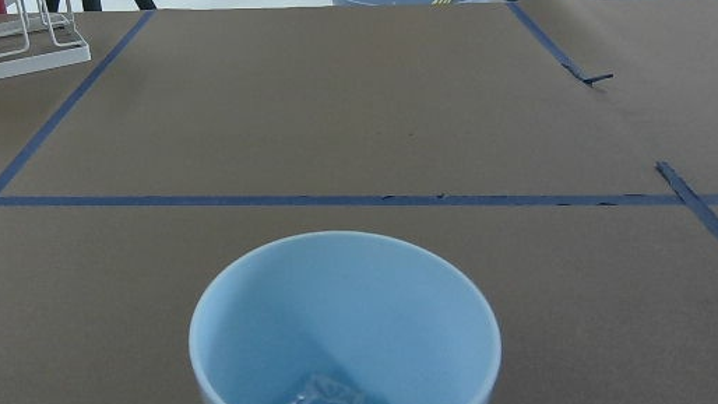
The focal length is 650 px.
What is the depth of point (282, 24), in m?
0.672
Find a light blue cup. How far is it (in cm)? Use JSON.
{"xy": [359, 308], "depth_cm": 19.9}
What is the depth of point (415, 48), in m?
0.588
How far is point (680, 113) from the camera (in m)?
0.445
